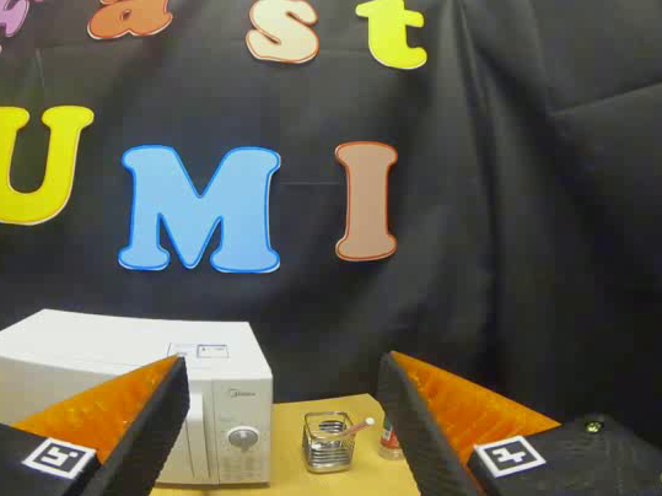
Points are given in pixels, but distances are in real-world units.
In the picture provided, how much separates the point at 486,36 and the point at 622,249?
2.296ft

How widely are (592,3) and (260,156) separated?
819mm

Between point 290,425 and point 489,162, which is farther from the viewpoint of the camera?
point 489,162

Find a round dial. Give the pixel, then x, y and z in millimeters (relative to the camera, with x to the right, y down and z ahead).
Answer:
(242, 438), at (-104, 284, 452)

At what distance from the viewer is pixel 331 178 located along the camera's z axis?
34.22 inches

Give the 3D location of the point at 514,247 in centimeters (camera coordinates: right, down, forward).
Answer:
(40.0, 0.8, 81.7)

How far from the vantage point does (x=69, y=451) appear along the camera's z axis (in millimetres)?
69

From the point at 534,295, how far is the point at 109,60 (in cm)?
112.6

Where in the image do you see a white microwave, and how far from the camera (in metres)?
[130,340], 0.517 metres

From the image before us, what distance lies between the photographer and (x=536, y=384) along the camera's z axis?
28.42 inches

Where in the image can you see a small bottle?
(389, 443)

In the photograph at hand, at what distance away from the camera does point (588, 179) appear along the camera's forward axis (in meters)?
0.627

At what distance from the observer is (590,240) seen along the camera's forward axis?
2.107ft

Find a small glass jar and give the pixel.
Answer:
[331,441]

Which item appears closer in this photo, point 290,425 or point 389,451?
point 389,451

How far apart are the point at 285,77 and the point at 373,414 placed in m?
0.870

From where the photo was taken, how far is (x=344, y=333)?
0.884 meters

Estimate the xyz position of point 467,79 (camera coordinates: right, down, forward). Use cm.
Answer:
(36.5, -48.5, 91.3)

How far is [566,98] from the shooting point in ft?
2.138

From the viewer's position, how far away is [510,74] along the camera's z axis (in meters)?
0.801
